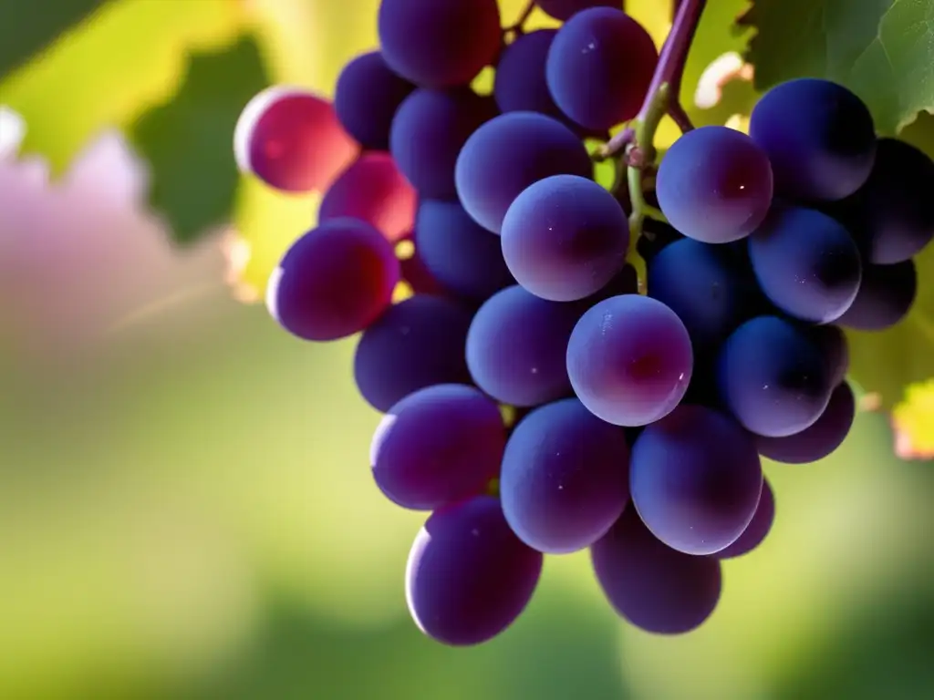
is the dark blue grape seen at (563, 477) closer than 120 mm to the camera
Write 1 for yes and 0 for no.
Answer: 0
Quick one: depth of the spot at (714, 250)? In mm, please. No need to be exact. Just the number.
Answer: 195
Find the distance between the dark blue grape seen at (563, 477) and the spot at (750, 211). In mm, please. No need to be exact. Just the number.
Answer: 43
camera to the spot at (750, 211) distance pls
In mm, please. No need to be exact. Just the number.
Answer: 186
